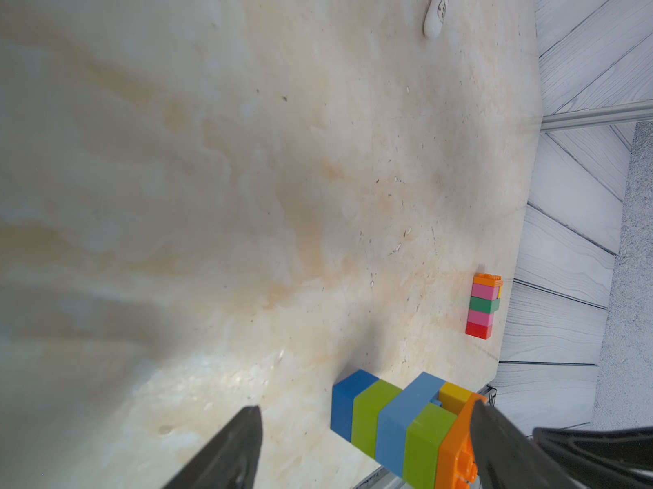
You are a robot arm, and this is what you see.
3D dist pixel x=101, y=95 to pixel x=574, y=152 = 0.941 m.
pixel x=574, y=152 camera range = 0.663 m.
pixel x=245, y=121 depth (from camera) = 0.123 m.
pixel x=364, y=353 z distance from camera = 0.206 m.
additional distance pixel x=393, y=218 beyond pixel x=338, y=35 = 0.061 m.
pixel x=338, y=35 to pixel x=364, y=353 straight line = 0.193 m.
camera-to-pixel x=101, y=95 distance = 0.092 m.
